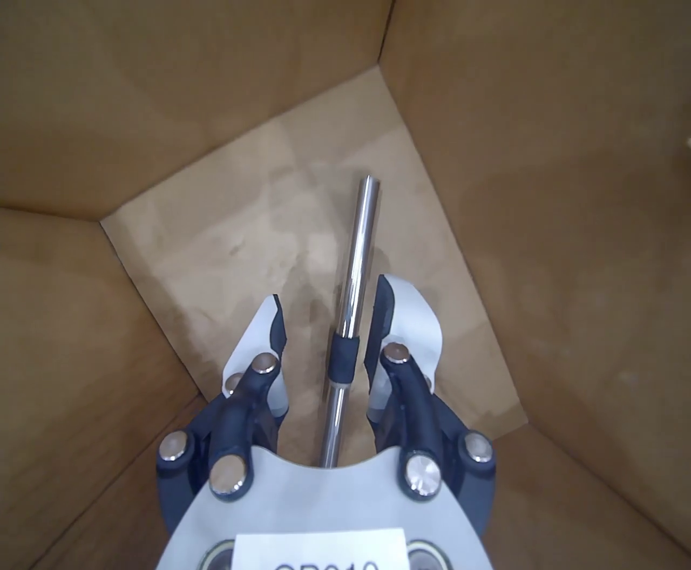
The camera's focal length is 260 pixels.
Which object has the greater depth, point (x=473, y=178) or the metal rod located at (x=356, y=253)? metal rod located at (x=356, y=253)
Depth check: which is nearer the camera, point (x=348, y=356) or point (x=582, y=147)? point (x=582, y=147)
Could you tell me how far apart the metal rod located at (x=356, y=253) and point (x=348, y=356) really are? I need it in cm. 6.9
